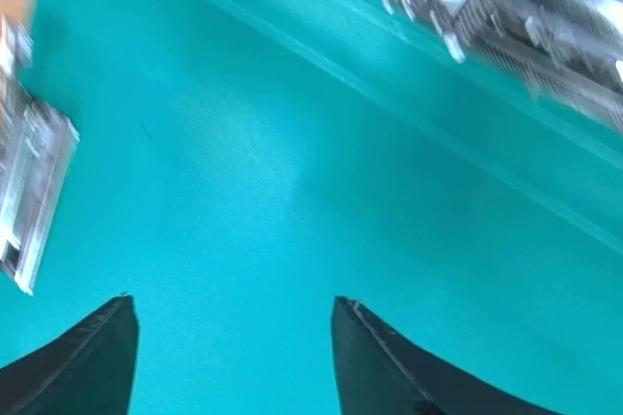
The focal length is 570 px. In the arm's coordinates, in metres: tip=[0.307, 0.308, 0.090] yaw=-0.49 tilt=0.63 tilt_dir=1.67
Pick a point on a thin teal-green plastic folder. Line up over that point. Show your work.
Thin teal-green plastic folder: pixel (314, 164)
Going straight down, the gripper lands at: (307, 224)
Gap right in the image ≈ 0.002 m
Gap up in the image ≈ 0.022 m
Image right, in the arm's axes = (cos(yaw), sin(yaw)) = (cos(-0.49), sin(-0.49)) = (0.882, -0.471)
Image up, in the arm's axes = (-sin(yaw), cos(yaw)) = (0.471, 0.882)
Move = gap right × image right + gap up × image up = 0.002 × (0.882, -0.471) + 0.022 × (0.471, 0.882) = (0.012, 0.018) m
New position = tip + move = (0.307, 0.308) + (0.012, 0.018) = (0.319, 0.326) m
Length of the move = √(0.012² + 0.018²) = 0.022 m
Lined up to begin with (within 0.02 m)? 0.022 ≥ 0.02, so no
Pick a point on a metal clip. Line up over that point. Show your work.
Metal clip: pixel (34, 138)
Going straight down, the gripper lands at: (307, 224)
Gap right in the image ≈ -0.122 m
Gap up in the image ≈ 0.025 m
Image right, in the arm's axes = (cos(yaw), sin(yaw)) = (cos(-0.49), sin(-0.49)) = (0.882, -0.471)
Image up, in the arm's axes = (-sin(yaw), cos(yaw)) = (0.471, 0.882)
Move = gap right × image right + gap up × image up = -0.122 × (0.882, -0.471) + 0.025 × (0.471, 0.882) = (-0.096, 0.080) m
New position = tip + move = (0.307, 0.308) + (-0.096, 0.080) = (0.211, 0.388) m
Length of the move = √((-0.096)² + 0.080²) = 0.125 m
Lined up to begin with (within 0.02 m)? 0.125 ≥ 0.02, so no
